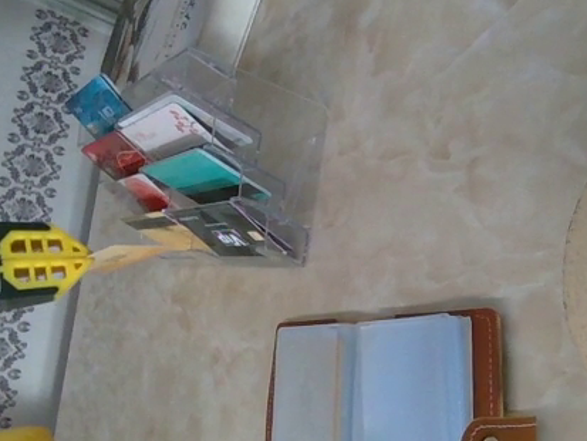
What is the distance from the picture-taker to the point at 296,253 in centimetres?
34.3

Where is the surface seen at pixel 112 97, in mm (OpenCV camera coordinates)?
(-121, -83, 389)

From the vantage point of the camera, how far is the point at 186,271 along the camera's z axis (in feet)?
1.559

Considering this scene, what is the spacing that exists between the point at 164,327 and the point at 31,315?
33.9 cm

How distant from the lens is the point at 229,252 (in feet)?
1.296

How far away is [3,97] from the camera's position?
2.467 ft

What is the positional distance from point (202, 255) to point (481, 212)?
26.4cm

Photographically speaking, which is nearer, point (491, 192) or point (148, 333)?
point (491, 192)

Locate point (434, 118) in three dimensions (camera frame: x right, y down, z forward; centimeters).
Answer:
(7.2, -5.1, 28.2)

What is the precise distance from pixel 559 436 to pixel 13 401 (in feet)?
2.306

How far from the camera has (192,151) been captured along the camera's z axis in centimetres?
32.8

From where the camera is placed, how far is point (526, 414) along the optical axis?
20.7 centimetres

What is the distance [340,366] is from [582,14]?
19.4 cm

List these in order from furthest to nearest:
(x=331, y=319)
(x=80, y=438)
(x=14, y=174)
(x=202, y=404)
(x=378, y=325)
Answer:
(x=14, y=174)
(x=80, y=438)
(x=202, y=404)
(x=331, y=319)
(x=378, y=325)

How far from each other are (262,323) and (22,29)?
62.0cm

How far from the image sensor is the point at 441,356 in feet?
0.760

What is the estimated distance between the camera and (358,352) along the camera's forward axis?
0.273m

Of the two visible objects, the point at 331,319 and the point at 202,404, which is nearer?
the point at 331,319

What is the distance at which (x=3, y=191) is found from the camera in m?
0.738

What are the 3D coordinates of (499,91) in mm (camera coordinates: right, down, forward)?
(94, -59, 252)

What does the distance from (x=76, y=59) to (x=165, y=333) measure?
0.501m

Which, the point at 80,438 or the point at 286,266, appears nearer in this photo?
the point at 286,266

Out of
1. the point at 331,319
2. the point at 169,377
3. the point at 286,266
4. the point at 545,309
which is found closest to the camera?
the point at 545,309
